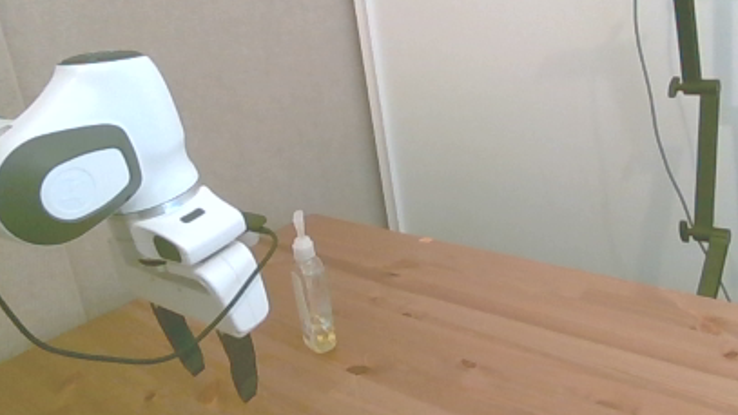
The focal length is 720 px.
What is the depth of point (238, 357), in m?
0.673
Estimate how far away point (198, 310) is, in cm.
65.5
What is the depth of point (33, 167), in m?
0.520
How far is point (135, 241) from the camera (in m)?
0.625
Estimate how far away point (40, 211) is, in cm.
52.4
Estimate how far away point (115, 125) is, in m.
0.572
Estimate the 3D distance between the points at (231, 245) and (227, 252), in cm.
0.9
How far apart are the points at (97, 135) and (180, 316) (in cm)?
25.6
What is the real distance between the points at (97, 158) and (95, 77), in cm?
7.0
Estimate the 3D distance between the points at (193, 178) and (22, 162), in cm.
15.1
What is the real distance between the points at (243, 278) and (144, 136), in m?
0.146
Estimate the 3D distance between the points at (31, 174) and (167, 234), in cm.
12.1
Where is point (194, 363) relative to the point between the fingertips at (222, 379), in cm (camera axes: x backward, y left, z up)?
-2.1, 3.4, 1.0
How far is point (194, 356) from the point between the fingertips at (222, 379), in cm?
4.3
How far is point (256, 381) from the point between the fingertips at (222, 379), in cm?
5.0
